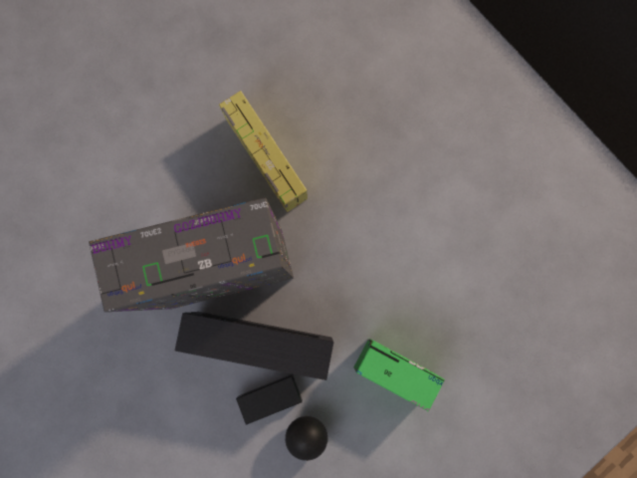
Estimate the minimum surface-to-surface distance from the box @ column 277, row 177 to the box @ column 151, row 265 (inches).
0.7
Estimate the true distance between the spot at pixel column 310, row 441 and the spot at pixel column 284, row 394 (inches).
2.0
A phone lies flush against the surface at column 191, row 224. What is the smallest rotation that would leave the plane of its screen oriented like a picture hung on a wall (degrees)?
90
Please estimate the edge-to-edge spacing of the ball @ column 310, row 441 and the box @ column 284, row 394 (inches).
0.5
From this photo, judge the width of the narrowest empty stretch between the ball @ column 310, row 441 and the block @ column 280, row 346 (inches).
1.6
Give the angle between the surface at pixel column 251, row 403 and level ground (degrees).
0
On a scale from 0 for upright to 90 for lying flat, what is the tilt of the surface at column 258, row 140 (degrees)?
90
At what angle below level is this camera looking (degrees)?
85
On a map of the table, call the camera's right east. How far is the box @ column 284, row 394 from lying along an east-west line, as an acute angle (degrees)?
22
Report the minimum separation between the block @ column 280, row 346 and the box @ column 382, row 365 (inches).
1.0
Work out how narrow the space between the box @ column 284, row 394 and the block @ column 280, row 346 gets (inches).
0.3
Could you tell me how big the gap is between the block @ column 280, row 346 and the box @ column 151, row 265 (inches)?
0.3
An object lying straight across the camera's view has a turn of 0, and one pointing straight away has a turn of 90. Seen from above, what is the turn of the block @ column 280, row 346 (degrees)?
11
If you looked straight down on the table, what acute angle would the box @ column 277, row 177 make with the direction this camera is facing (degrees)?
34
